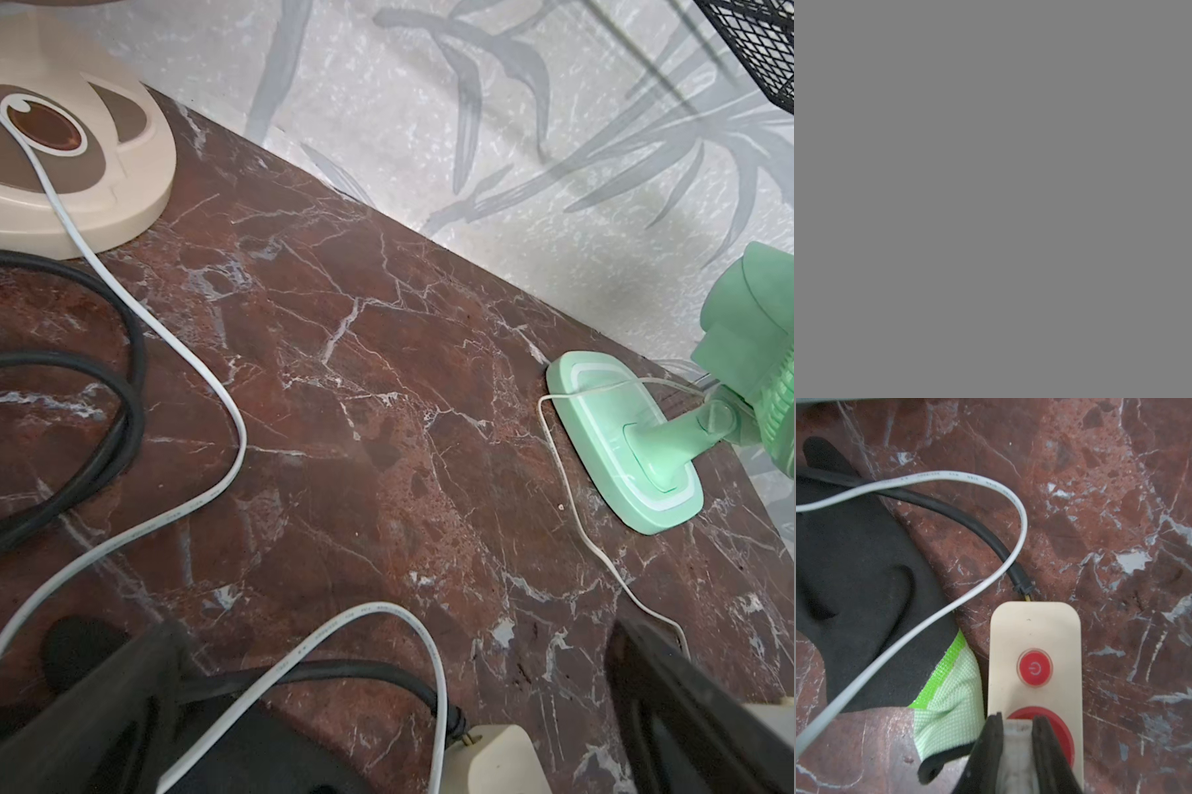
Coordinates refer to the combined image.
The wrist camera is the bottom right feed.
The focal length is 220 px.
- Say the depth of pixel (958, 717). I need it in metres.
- Roughly 0.114 metres
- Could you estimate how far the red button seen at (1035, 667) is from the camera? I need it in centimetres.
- Roughly 10.7 centimetres
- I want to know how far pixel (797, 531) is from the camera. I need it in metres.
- Roughly 0.152 metres
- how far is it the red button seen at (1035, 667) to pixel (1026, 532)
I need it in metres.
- Roughly 0.081 metres
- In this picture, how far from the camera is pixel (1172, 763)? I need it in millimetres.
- Roughly 117 millimetres
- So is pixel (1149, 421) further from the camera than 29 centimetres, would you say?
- No
